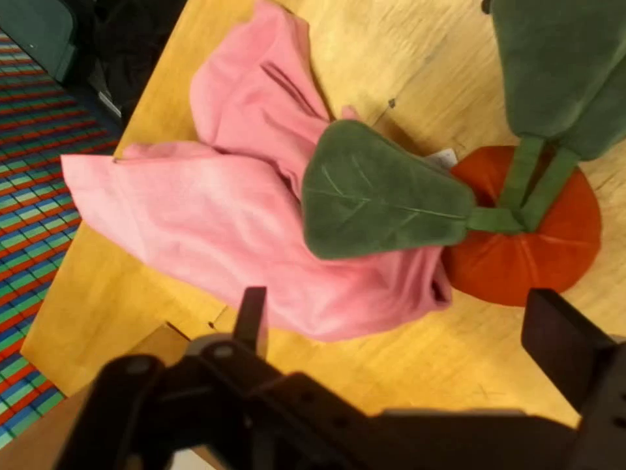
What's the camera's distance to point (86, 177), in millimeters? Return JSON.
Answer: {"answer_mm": 274}
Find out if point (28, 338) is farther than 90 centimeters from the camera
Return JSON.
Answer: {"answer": false}
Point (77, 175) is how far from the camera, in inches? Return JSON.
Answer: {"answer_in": 11.0}
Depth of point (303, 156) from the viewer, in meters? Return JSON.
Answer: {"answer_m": 0.258}
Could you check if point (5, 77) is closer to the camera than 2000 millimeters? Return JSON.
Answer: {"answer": true}
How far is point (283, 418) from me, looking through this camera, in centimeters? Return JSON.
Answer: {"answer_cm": 8.5}
